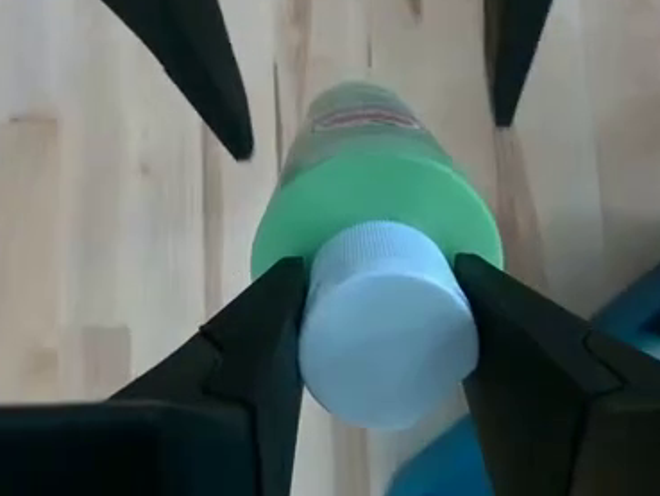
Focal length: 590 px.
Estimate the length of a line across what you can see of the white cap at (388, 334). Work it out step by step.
Actual size ≈ 3.4 cm
Endpoints: (388, 222), (388, 428)
Size in the image = 428 - 222 = 206 px
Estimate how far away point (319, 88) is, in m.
0.336
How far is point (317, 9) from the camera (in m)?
0.343
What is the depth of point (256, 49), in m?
0.343
